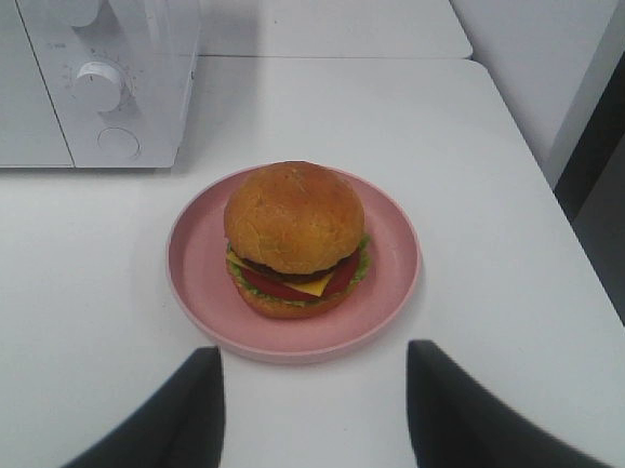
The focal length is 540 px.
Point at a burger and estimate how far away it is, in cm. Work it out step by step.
Pixel: (293, 221)
Endpoints: (292, 161), (301, 316)
Span in the image = √((301 - 292)² + (316 - 161)²) = 155 px
True span ≈ 11.5 cm
Depth = focal length × true span / span in the image = 540 × 11.5 / 155 = 40.1 cm
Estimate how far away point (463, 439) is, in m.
0.088
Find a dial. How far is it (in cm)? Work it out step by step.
Pixel: (98, 85)
Endpoints: (91, 108), (108, 63)
Span in the image = √((108 - 91)² + (108 - 63)²) = 48 px
True span ≈ 3.9 cm
Depth = focal length × true span / span in the image = 540 × 3.9 / 48 = 43.9 cm
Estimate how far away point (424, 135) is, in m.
0.597
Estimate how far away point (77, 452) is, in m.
0.348
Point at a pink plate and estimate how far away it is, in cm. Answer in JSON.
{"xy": [209, 297], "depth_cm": 42.4}
